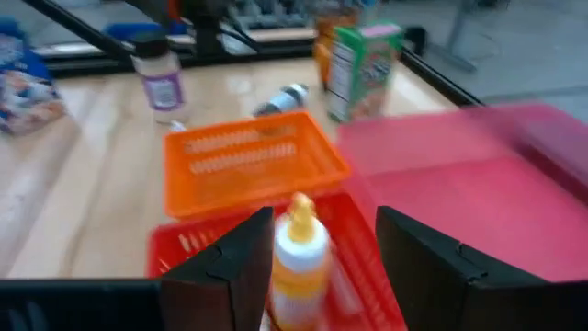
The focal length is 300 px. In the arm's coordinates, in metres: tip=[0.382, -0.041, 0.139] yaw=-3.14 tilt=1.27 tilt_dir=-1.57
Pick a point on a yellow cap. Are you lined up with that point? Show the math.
Yellow cap: at (301, 222)
Spot straight below the gripper: below the image
Offset right in the image ~ -0.008 m
Offset up in the image ~ 0.026 m
Image right, in the arm's axes = (cos(yaw), sin(yaw)) = (cos(-3.14), sin(-3.14)) = (-1.000, -0.002)
Image up, in the arm's axes = (-sin(yaw), cos(yaw)) = (0.002, -1.000)
Move = offset right * image right + offset up * image up = -0.008 * (-1.000, -0.002) + 0.026 * (0.002, -1.000) = (0.008, -0.026) m
Goal = tip + move = (0.382, -0.041) + (0.008, -0.026) = (0.390, -0.067) m
Distance to move = sqrt(0.008**2 + (-0.026)**2) = 0.027 m
Lined up (within 0.02 m)? 0.027 >= 0.02, so no
